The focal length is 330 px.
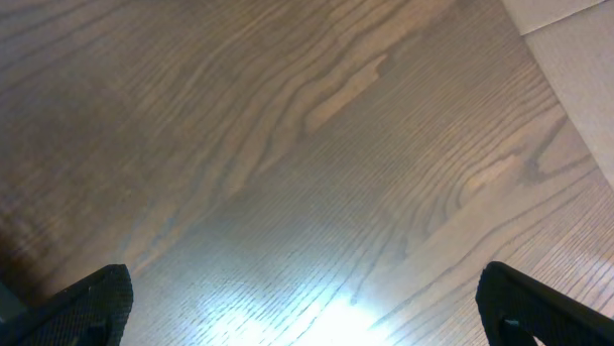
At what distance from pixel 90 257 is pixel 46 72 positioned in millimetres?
176

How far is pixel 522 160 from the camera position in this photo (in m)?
0.398

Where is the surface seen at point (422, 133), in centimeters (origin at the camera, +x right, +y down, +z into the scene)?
(13.1, -4.4, 37.0)

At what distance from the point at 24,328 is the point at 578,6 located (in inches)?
17.92

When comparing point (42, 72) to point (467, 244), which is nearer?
point (42, 72)

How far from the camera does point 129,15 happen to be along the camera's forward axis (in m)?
0.304

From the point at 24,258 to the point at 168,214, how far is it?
5.25 inches

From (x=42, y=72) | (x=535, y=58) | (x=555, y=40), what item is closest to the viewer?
(x=42, y=72)

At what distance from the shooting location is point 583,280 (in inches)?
16.76

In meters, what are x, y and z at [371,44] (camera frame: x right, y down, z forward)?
(0.069, -0.138, 0.351)

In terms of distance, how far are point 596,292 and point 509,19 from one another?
0.371 m

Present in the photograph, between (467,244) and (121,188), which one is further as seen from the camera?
(467,244)

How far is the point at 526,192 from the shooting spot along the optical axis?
0.401m

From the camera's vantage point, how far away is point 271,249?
0.344 meters

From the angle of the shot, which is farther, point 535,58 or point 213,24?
point 535,58

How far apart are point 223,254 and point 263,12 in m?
0.249

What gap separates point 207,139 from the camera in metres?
0.324

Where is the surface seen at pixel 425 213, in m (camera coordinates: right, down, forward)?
(0.137, 0.046, 0.376)

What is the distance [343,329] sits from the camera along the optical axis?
0.365m

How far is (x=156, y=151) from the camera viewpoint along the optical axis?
316 mm

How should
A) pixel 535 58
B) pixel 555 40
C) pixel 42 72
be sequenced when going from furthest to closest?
1. pixel 535 58
2. pixel 555 40
3. pixel 42 72

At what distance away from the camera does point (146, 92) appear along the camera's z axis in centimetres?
31.1

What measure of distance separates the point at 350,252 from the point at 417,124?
16.2 centimetres
